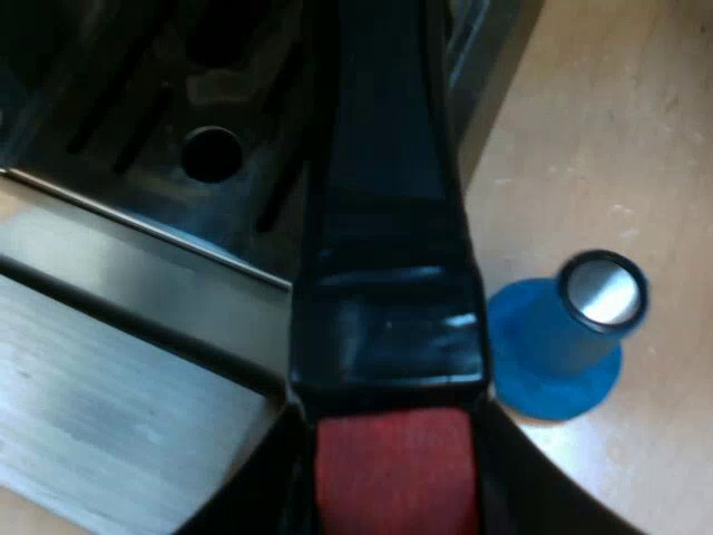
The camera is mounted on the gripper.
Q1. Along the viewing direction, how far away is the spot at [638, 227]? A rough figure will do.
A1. It's roughly 26cm from the lens.

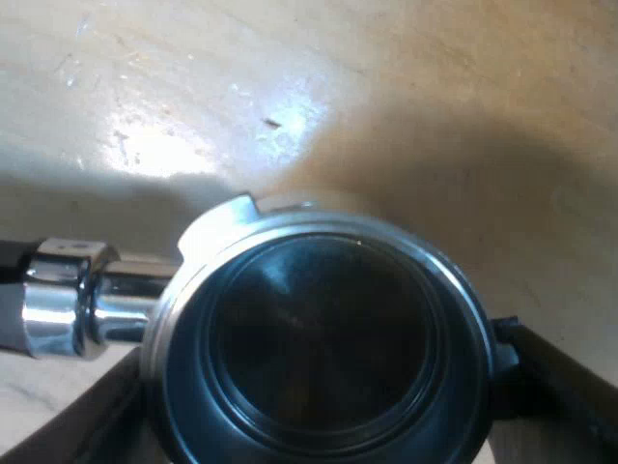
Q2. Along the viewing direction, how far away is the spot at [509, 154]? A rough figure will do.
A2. It's roughly 15cm from the lens.

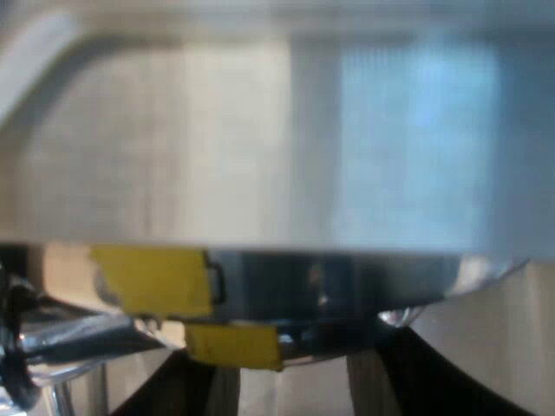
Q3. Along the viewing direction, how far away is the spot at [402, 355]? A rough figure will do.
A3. It's roughly 8cm from the lens.

